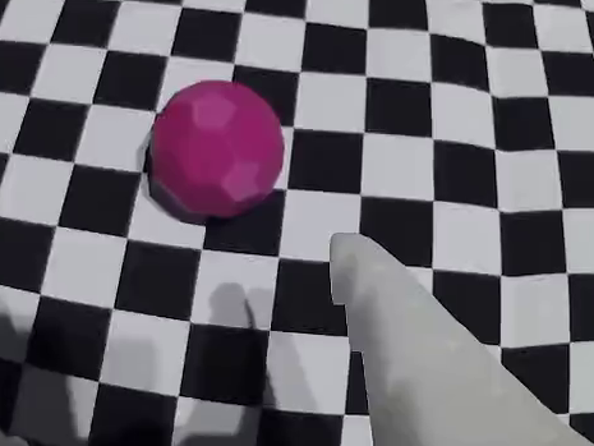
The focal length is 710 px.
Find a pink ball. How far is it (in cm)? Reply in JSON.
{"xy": [216, 152], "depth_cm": 16.3}
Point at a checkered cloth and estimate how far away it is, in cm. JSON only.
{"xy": [443, 76], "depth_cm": 21.1}
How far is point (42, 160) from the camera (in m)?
0.192
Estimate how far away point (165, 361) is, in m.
0.163
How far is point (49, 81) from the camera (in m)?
0.207
